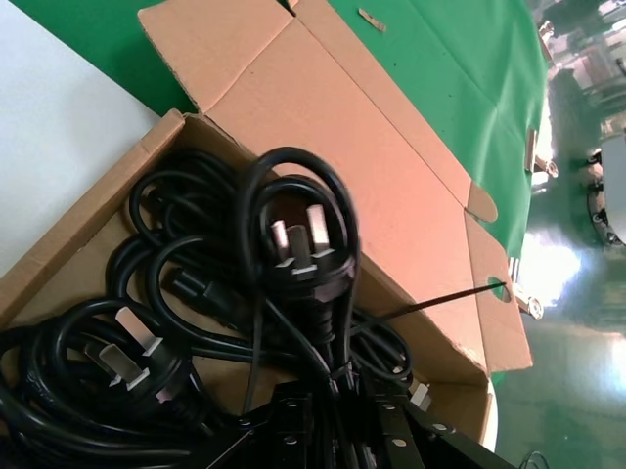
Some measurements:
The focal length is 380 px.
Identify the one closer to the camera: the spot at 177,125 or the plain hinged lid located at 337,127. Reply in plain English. Pretty sure it's the spot at 177,125.
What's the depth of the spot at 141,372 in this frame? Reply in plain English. The spot at 141,372 sits about 146 millimetres away.
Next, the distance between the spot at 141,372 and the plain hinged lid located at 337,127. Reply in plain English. Around 183 millimetres, point to point.
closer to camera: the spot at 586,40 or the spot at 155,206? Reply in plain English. The spot at 155,206 sits closer.
